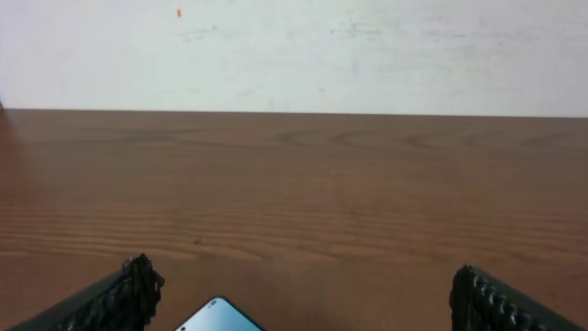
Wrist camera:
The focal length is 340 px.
For this image, determine the depth of the surface at column 16, row 119.
A) 293 millimeters B) 602 millimeters
B
distance from the surface at column 269, row 132 to the surface at column 541, row 322?
A) 72 millimeters B) 506 millimeters C) 265 millimeters D) 138 millimeters
B
Looking at this photo, what's the depth of the surface at column 269, row 132?
A) 554 millimeters B) 800 millimeters
A
What is the direct line distance between the surface at column 40, row 183 and the surface at column 338, row 55?
A) 260 millimeters B) 465 millimeters
B
What's the depth to the surface at column 415, row 166?
A) 125 millimeters B) 241 millimeters C) 897 millimeters D) 464 millimeters
D
distance from the surface at column 543, row 96 to the surface at column 415, row 166?
A) 334 millimeters B) 199 millimeters
A
